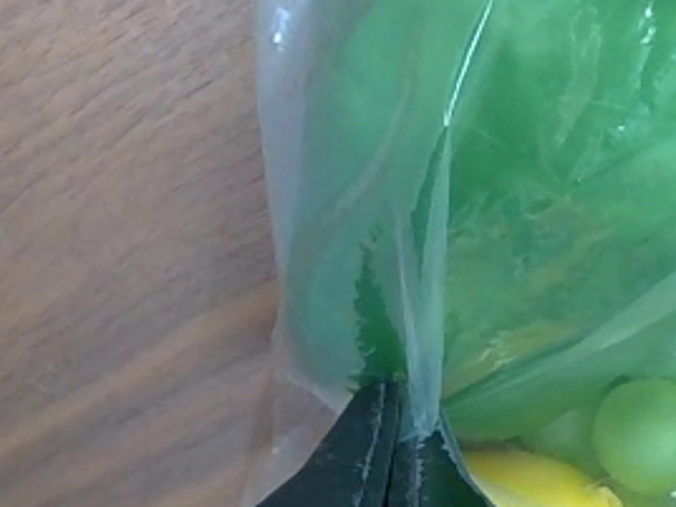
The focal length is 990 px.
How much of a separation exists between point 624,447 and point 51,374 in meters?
0.115

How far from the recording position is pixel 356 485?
0.104m

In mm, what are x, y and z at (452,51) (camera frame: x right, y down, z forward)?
(16, -28, 134)

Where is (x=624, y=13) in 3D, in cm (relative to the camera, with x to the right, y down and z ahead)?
(3.9, -3.3, 13.1)

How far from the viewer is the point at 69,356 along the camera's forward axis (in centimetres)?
20.1

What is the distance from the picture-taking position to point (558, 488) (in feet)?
0.485

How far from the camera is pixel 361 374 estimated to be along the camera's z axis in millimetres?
141

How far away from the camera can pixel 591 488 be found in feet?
0.486

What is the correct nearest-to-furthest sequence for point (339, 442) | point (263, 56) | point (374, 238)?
point (339, 442) < point (374, 238) < point (263, 56)

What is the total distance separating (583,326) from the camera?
142 millimetres

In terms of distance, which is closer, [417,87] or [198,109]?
[417,87]

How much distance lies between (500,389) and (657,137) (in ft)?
0.140

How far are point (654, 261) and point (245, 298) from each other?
86 millimetres

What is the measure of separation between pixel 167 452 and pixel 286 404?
1.06 inches

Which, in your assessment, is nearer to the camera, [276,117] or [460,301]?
[460,301]

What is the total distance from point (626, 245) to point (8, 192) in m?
0.117

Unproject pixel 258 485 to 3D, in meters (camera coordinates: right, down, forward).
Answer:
(-0.016, 0.048, 0.207)

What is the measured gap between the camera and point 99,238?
194 millimetres

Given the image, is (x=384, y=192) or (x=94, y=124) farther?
(x=94, y=124)

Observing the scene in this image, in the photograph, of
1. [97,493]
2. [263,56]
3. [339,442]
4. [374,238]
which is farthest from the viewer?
[97,493]

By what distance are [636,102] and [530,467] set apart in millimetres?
58

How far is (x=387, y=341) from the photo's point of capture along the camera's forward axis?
138 mm

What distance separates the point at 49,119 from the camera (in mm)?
189
